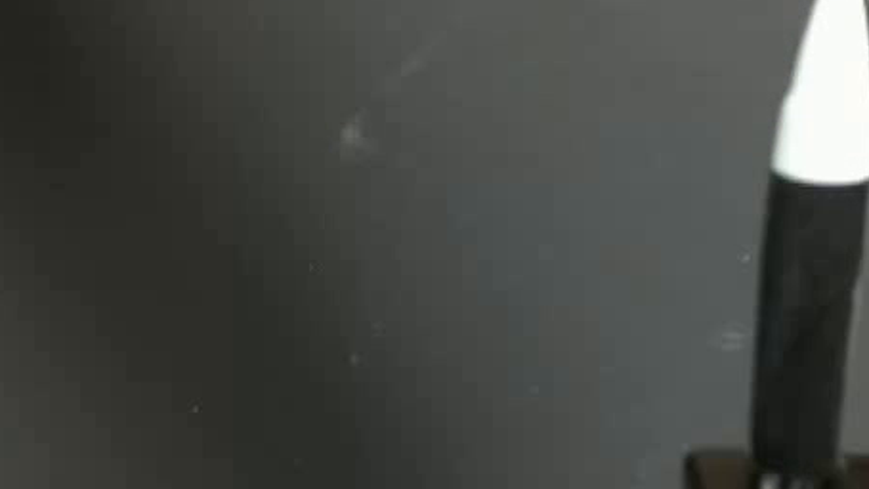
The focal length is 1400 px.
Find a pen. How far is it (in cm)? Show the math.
Position in the image: (822, 165)
Edges: (761, 258), (859, 270)
Span in pixels = sqrt((859 - 761)^2 + (270 - 258)^2) = 99 px
Real span ≈ 1.1 cm
Distance from the camera = focal length * real span / span in pixels = 1400 * 1.1 / 99 = 15.6 cm
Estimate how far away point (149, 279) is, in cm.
38.3
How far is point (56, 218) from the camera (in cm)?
38.3
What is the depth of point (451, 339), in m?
0.400
